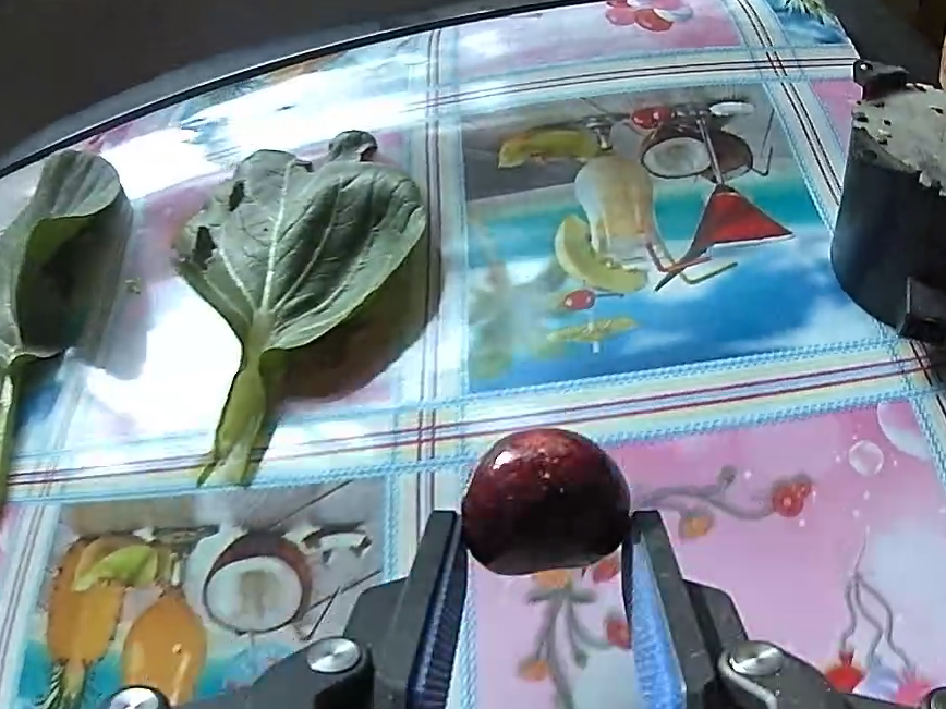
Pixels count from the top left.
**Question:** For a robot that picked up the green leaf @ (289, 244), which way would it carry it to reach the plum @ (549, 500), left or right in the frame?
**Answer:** right

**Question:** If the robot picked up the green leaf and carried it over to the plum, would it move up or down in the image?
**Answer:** down

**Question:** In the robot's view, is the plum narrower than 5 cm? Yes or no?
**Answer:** yes

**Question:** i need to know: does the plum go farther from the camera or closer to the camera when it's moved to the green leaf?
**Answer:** farther

